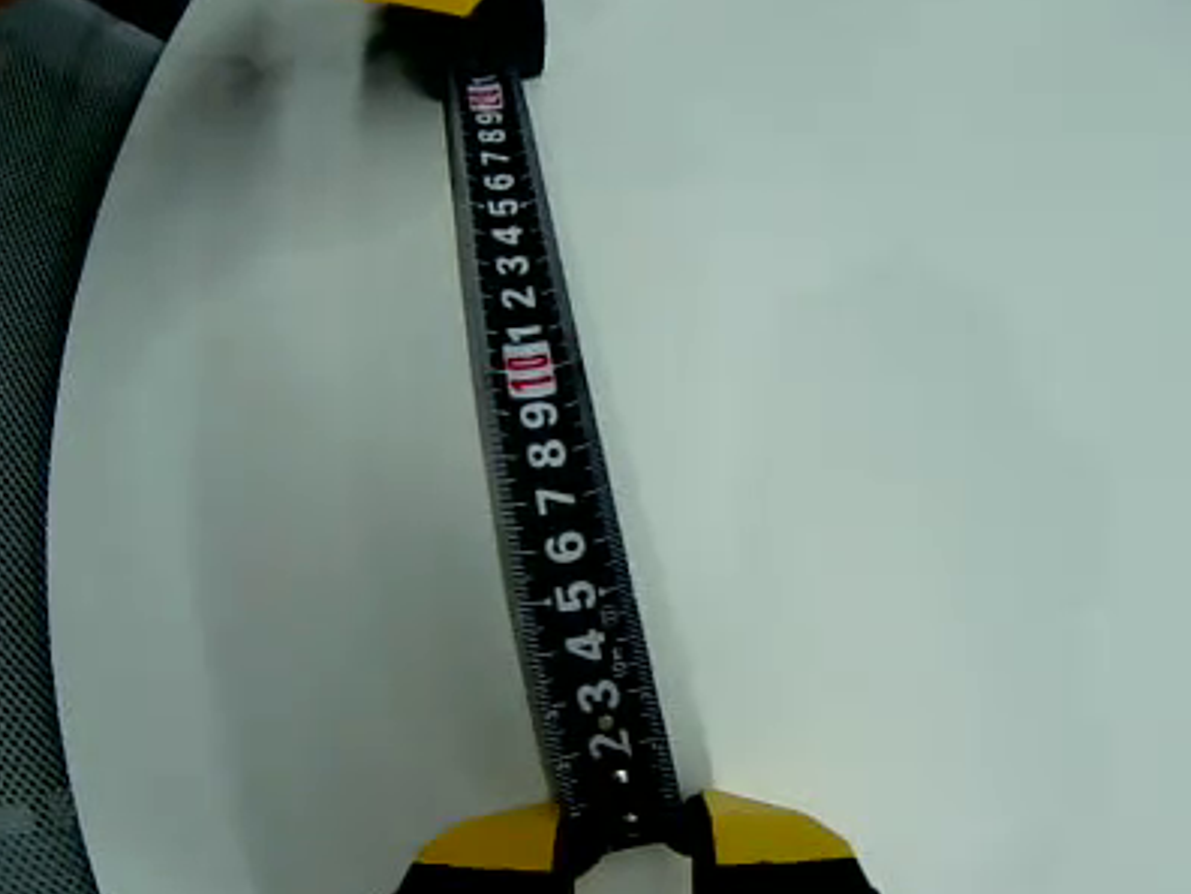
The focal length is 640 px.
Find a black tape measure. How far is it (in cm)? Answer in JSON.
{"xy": [563, 567], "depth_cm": 12.3}
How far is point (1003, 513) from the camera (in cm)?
13.8
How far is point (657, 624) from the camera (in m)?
0.135
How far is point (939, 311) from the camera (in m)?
0.150
